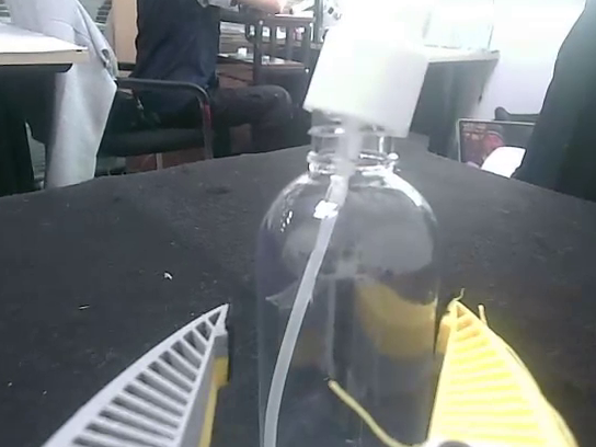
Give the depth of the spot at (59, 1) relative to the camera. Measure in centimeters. About 142.2 centimeters
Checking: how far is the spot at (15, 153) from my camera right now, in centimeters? About 126.0 centimeters
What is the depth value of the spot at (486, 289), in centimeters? About 28.1 centimeters
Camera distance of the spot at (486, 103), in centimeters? About 242.1 centimeters
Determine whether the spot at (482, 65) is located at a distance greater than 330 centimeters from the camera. No
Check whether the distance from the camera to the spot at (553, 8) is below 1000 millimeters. No
